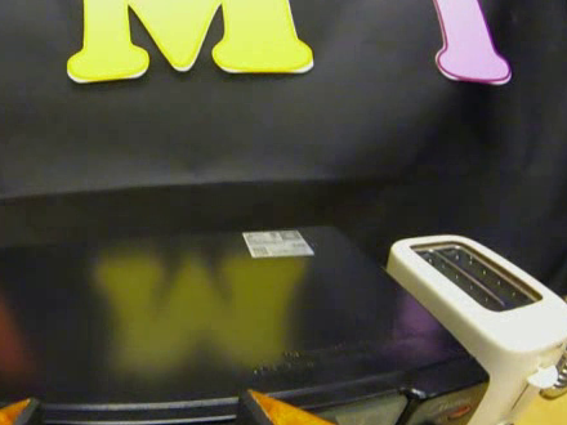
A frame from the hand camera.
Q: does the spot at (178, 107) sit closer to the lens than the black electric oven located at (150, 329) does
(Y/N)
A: N
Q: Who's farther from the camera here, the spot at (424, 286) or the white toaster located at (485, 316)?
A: spot at (424, 286)
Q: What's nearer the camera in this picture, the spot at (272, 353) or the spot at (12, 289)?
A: spot at (272, 353)
